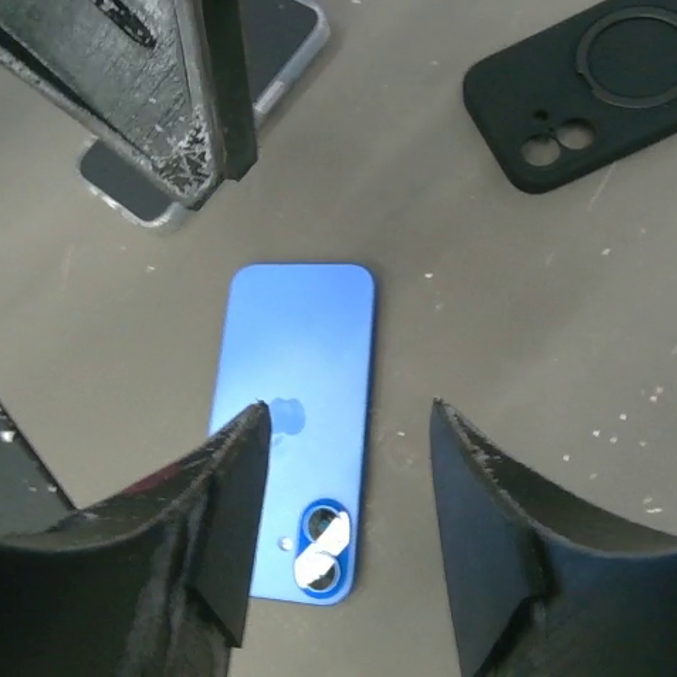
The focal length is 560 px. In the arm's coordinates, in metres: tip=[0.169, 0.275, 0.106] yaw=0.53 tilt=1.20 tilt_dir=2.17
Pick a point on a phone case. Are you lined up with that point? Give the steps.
Phone case: pixel (637, 67)
Going straight down, the gripper lands at: (394, 457)
Error right in the image ≈ 0.118 m
Error up in the image ≈ 0.171 m
Image right, in the arm's axes = (cos(yaw), sin(yaw)) = (cos(0.53), sin(0.53)) = (0.863, 0.506)
Image up, in the arm's axes = (-sin(yaw), cos(yaw)) = (-0.506, 0.863)
Move = error right * image right + error up * image up = 0.118 * (0.863, 0.506) + 0.171 * (-0.506, 0.863) = (0.015, 0.207) m
Target = tip + move = (0.169, 0.275) + (0.015, 0.207) = (0.184, 0.482) m
Distance to move = sqrt(0.015^2 + 0.207^2) = 0.208 m
Lined up (within 0.02 m)? 0.208 >= 0.02, so no
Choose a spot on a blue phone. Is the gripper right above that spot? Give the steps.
Blue phone: pixel (300, 318)
Going straight down, the gripper lands at: (394, 457)
Error right in the image ≈ -0.041 m
Error up in the image ≈ 0.062 m
Image right, in the arm's axes = (cos(yaw), sin(yaw)) = (cos(0.53), sin(0.53)) = (0.863, 0.506)
Image up, in the arm's axes = (-sin(yaw), cos(yaw)) = (-0.506, 0.863)
Move = error right * image right + error up * image up = -0.041 * (0.863, 0.506) + 0.062 * (-0.506, 0.863) = (-0.067, 0.033) m
Target = tip + move = (0.169, 0.275) + (-0.067, 0.033) = (0.102, 0.308) m
Distance to move = sqrt((-0.067)^2 + 0.033^2) = 0.075 m
Lined up (within 0.02 m)? 0.075 >= 0.02, so no
